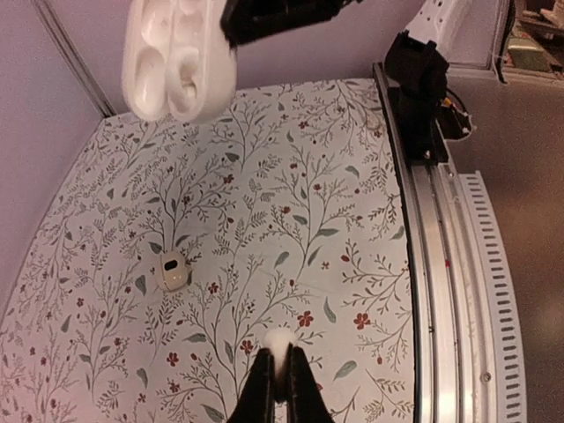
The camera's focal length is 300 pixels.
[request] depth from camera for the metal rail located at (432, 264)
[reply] 32.3 centimetres
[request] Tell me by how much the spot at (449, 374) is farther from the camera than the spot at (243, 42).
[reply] 13.2 centimetres
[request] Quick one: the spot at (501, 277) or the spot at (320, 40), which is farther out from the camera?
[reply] the spot at (320, 40)
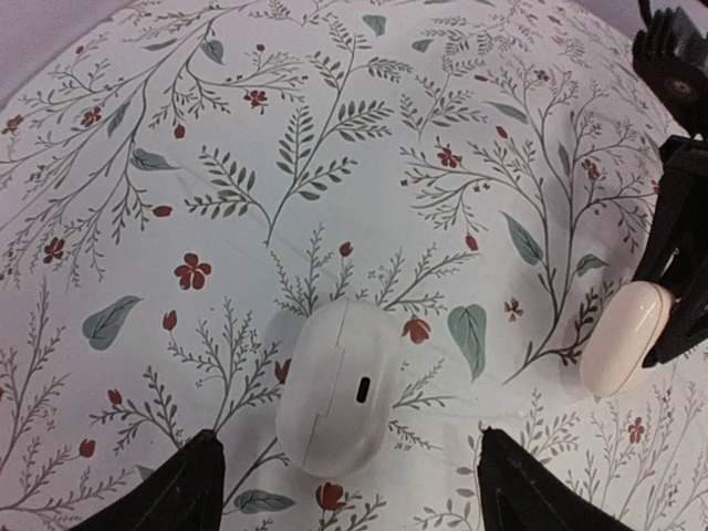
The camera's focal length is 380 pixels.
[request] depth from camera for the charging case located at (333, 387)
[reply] 12.1 centimetres
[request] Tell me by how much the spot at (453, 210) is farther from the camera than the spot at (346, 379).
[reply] 6.0 centimetres
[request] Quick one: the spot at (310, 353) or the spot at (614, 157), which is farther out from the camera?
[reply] the spot at (614, 157)
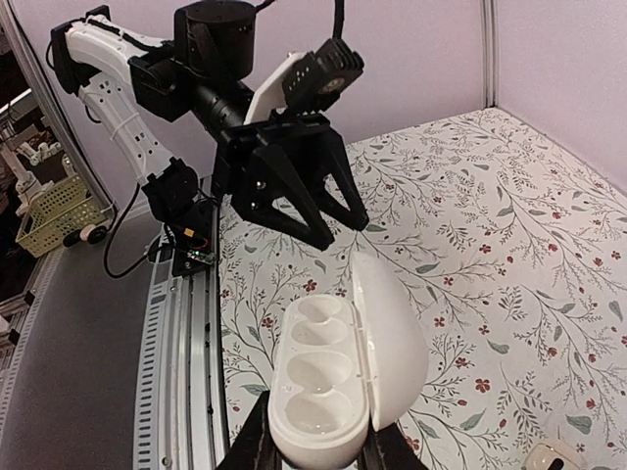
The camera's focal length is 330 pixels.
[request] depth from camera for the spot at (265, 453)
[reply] 6.6 centimetres
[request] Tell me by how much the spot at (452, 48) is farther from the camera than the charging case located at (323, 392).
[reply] 60.0 centimetres
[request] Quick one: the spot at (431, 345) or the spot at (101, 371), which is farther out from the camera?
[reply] the spot at (101, 371)
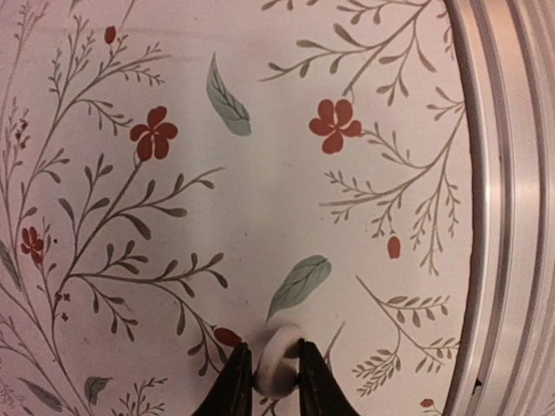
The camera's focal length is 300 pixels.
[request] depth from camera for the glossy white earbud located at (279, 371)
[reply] 9.4 centimetres
